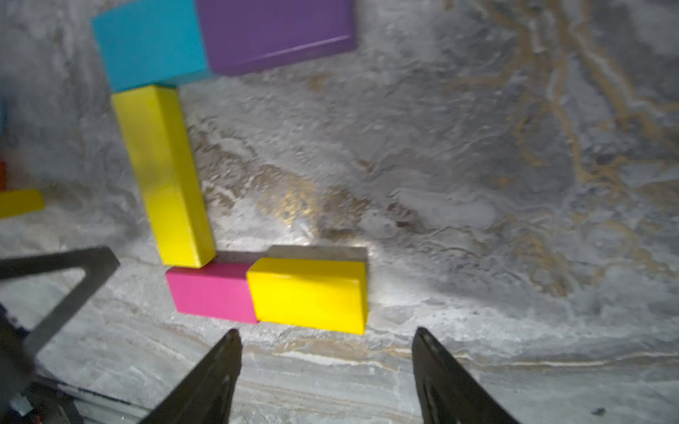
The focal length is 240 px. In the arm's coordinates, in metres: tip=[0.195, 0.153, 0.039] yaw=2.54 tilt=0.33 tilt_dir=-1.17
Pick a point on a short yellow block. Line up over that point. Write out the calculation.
Short yellow block: pixel (308, 294)
Spot straight below the gripper: (343, 308)
Gap right in the image ≈ -0.018 m
Gap up in the image ≈ 0.003 m
Image right, in the arm's axes = (cos(yaw), sin(yaw)) = (cos(2.54), sin(2.54)) = (-0.824, 0.566)
Image up, in the arm's axes = (-sin(yaw), cos(yaw)) = (-0.566, -0.824)
Move = gap right × image right + gap up × image up = -0.018 × (-0.824, 0.566) + 0.003 × (-0.566, -0.824) = (0.013, -0.013) m
New position = tip + move = (0.195, 0.153) + (0.013, -0.013) = (0.208, 0.140) m
Length of the move = √(0.013² + (-0.013)²) = 0.018 m
Lined up to begin with (within 0.02 m)? 0.018 < 0.02, so yes
